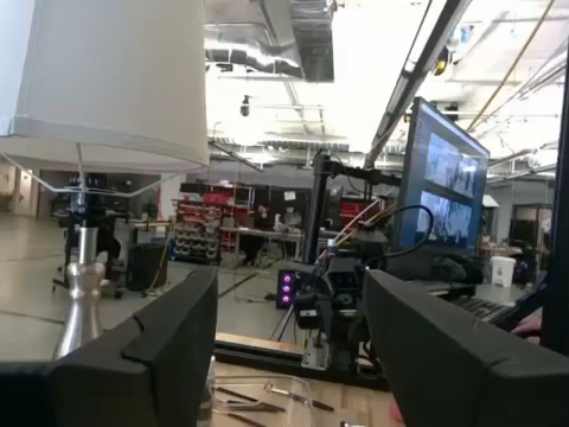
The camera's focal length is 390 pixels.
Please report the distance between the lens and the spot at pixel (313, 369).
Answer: roughly 80.2 cm
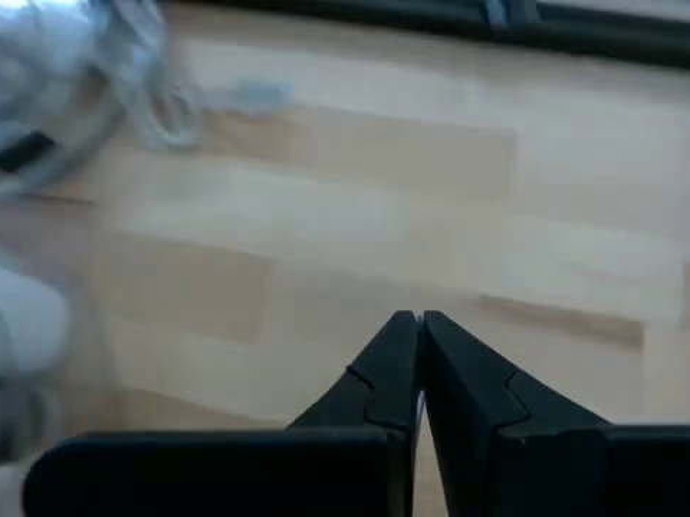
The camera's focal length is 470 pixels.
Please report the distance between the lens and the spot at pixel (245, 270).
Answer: roughly 23.8 cm
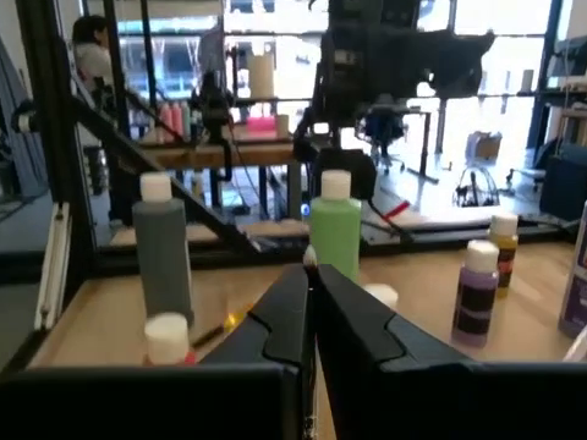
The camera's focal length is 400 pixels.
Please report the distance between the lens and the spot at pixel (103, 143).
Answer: roughly 47.1 cm
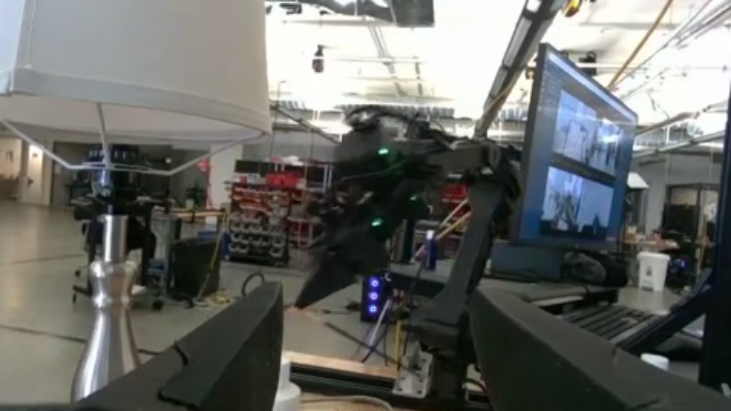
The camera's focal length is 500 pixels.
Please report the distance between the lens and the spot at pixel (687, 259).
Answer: roughly 529.3 cm
